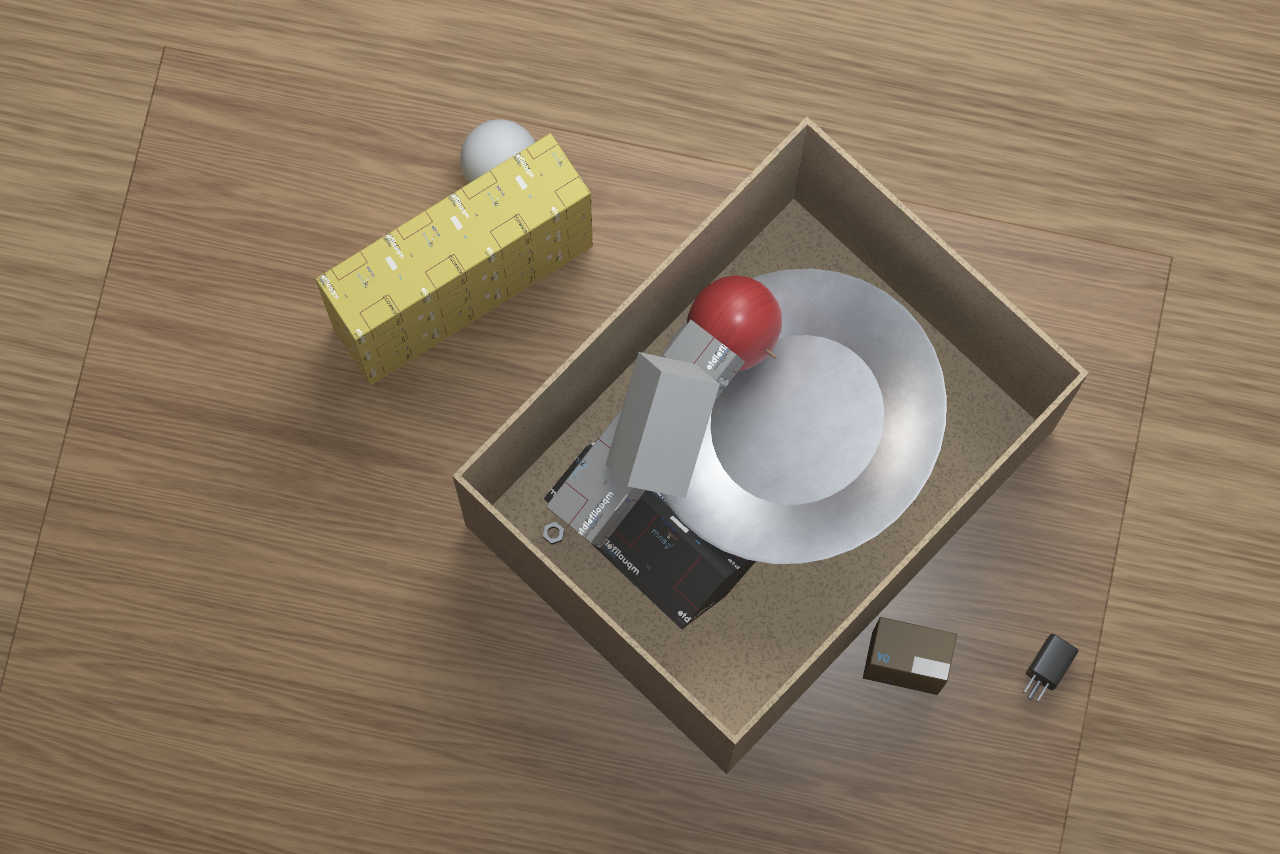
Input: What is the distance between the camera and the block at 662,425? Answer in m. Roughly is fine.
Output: 2.6
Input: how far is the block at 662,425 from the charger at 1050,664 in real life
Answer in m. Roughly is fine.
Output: 0.4
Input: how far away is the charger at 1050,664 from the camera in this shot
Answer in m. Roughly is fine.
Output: 2.7
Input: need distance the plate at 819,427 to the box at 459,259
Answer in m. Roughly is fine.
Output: 0.3
